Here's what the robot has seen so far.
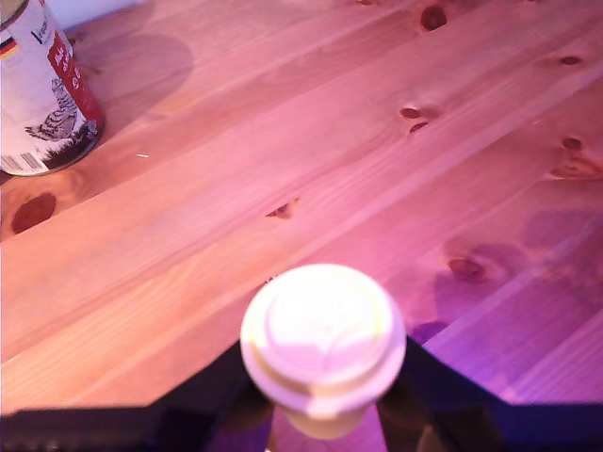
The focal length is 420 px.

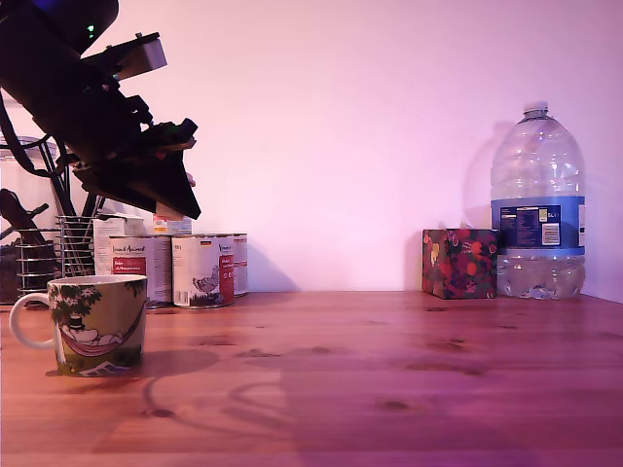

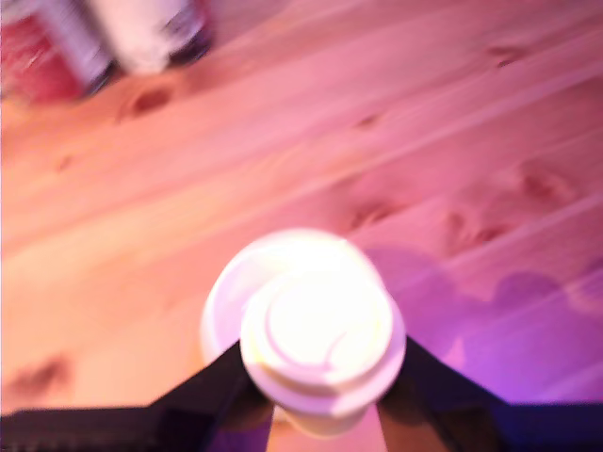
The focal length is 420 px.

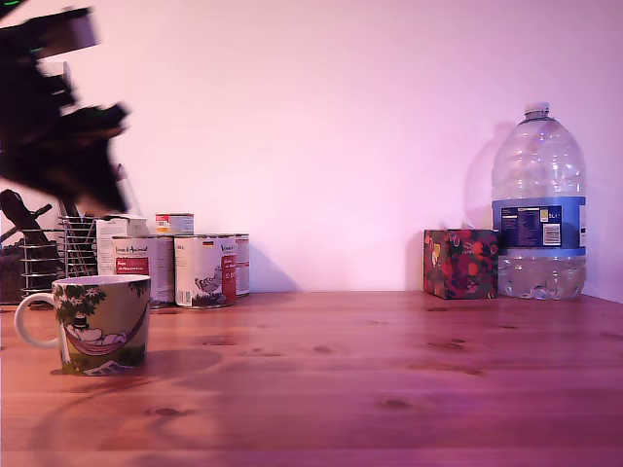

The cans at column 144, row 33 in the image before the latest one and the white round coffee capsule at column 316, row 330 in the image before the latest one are thirty-six centimetres apart.
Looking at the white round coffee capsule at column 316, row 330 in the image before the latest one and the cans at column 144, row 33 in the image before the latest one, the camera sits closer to the white round coffee capsule.
